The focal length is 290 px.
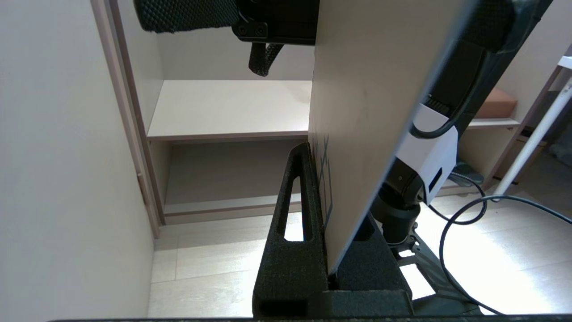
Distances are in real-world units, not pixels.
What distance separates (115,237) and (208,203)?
1.759 ft

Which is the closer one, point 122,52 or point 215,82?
point 122,52

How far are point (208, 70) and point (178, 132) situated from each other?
481 millimetres

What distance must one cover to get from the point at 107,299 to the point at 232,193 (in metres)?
0.70

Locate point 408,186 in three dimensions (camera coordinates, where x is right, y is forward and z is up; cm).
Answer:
(17.2, 40.7, -3.0)

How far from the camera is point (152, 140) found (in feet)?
2.98

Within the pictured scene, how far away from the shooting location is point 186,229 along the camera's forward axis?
3.597 ft

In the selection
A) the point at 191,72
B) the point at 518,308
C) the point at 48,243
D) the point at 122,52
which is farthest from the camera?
the point at 191,72

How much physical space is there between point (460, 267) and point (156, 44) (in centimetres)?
146.6

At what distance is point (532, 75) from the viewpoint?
1253 millimetres

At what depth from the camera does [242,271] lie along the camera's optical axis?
1.00 m

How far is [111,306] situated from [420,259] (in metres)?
0.61

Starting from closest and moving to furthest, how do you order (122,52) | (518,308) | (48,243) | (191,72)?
(48,243), (122,52), (518,308), (191,72)

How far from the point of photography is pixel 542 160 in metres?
1.86

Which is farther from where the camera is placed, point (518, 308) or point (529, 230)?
point (529, 230)

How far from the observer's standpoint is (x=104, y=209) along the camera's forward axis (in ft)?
1.94

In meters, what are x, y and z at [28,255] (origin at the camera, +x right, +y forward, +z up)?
(-0.314, 0.351, -0.110)

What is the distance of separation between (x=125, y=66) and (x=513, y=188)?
1809 mm

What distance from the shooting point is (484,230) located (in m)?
1.31

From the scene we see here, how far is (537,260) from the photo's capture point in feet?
3.95

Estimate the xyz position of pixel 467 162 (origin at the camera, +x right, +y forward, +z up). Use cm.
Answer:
(100.7, 160.3, 1.8)

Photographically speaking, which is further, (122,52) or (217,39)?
(217,39)

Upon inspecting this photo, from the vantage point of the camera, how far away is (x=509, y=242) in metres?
1.27
